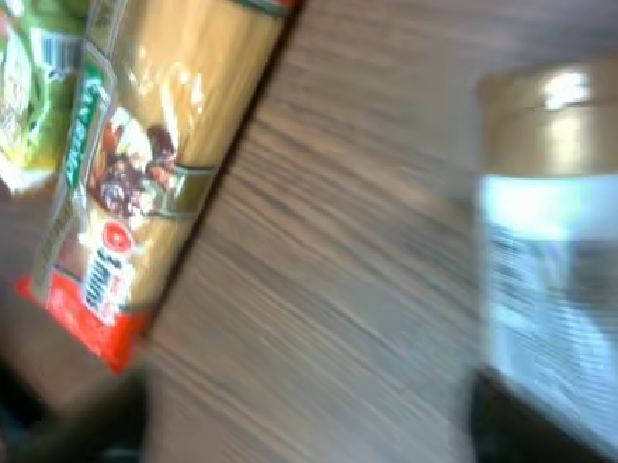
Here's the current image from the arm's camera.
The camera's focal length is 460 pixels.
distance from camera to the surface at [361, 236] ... 18.8 centimetres
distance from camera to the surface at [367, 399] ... 20.9 centimetres
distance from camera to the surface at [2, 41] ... 23.9 centimetres
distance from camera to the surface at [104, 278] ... 24.2 centimetres
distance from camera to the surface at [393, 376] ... 19.7 centimetres
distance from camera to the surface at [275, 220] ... 21.1 centimetres
